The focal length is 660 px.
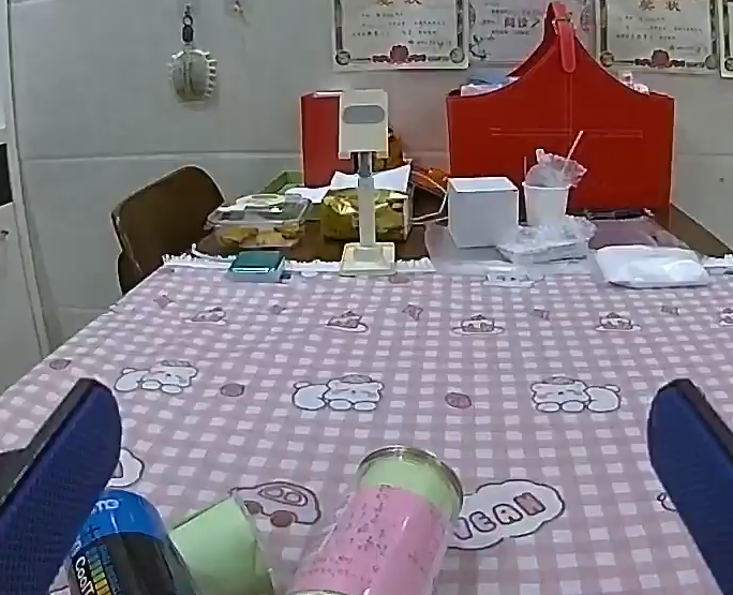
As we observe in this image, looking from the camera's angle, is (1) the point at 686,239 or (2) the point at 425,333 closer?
(2) the point at 425,333

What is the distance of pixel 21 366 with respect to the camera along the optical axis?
1544 millimetres

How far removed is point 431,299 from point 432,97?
26.00 inches

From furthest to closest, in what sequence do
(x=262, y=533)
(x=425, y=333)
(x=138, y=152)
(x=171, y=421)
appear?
(x=138, y=152) → (x=425, y=333) → (x=171, y=421) → (x=262, y=533)

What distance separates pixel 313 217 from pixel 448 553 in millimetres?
714

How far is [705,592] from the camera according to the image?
0.325 metres

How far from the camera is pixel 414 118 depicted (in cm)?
131.6

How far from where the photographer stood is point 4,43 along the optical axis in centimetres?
134.9

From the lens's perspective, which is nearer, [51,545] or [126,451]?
[51,545]

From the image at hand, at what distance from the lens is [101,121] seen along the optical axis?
4.625 feet

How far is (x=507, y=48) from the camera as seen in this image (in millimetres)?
1238

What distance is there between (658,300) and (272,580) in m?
0.568

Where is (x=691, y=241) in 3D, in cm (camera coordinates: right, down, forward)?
(50.1, -7.3, 93.3)

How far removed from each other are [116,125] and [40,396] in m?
1.015

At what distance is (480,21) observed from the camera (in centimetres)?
122.6

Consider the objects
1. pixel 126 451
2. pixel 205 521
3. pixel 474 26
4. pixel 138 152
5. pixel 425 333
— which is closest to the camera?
pixel 205 521

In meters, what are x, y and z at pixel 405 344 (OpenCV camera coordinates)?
(0.039, 0.048, 0.674)

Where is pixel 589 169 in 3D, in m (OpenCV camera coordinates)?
(0.395, -0.218, 1.107)

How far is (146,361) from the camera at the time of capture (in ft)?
2.115

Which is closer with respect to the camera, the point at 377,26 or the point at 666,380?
the point at 666,380

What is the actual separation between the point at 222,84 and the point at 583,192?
780 mm

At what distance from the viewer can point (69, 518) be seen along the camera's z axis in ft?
0.312

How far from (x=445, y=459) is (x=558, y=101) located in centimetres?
78.5
